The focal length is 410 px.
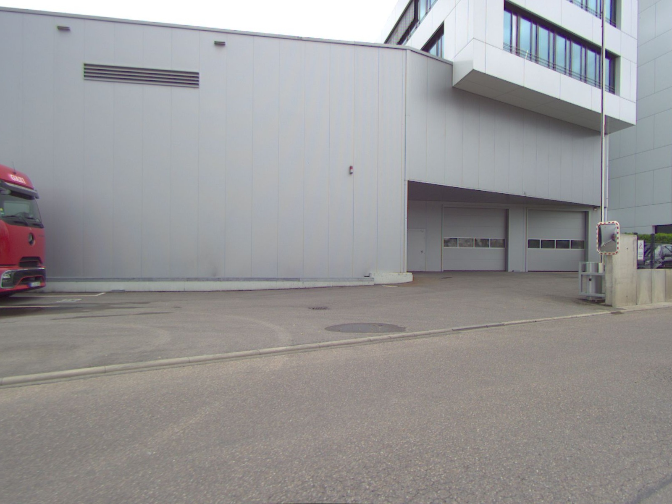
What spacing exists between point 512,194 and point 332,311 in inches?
736

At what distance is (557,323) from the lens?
8.83m

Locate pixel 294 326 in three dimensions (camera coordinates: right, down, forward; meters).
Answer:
(-0.76, 1.30, 7.56)

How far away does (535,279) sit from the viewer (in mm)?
16714

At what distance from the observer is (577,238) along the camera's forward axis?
2681 cm

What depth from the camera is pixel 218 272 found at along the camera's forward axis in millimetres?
15544

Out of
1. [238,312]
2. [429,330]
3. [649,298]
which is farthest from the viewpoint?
[649,298]

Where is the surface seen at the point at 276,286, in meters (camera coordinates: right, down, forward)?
(-2.20, 1.22, 15.23)

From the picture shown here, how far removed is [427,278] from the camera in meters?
16.5

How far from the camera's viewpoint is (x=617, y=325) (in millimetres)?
9050

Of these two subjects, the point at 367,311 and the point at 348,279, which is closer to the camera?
the point at 367,311

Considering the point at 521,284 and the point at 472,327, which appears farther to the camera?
the point at 521,284

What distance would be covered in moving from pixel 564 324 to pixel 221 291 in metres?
9.97

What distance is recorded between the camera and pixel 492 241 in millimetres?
26369

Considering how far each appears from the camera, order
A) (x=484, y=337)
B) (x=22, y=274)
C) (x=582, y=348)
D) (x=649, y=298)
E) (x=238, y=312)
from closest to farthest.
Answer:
(x=582, y=348), (x=484, y=337), (x=238, y=312), (x=22, y=274), (x=649, y=298)

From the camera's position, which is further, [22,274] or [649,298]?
[649,298]

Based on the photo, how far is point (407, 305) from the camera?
10595 millimetres

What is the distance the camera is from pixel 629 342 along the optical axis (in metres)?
7.20

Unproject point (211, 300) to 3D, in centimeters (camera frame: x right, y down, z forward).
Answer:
(-357, 132, 1170)

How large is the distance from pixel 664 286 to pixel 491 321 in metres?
9.80

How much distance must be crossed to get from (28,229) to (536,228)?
24839 millimetres

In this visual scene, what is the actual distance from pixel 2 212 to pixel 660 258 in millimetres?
20331

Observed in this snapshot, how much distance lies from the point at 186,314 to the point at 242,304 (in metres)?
1.91
